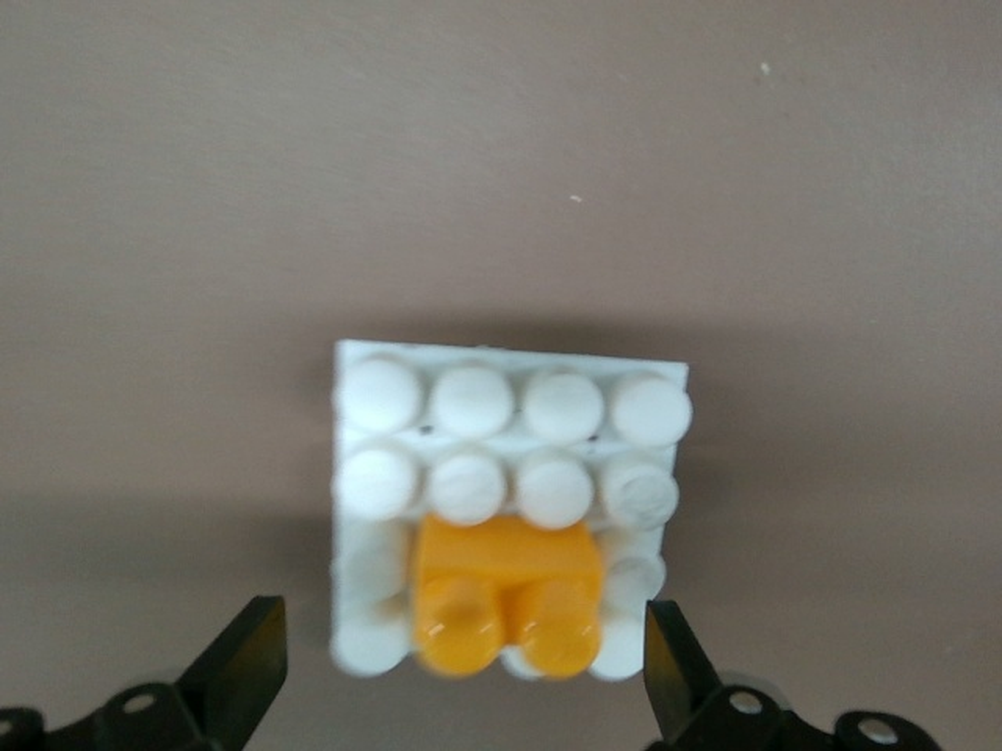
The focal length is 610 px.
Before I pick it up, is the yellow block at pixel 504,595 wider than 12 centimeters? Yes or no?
No.
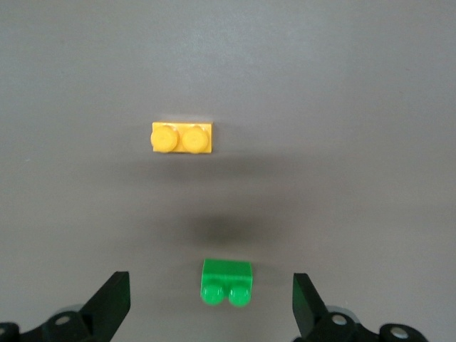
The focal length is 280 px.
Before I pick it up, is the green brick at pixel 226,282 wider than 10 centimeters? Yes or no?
No.
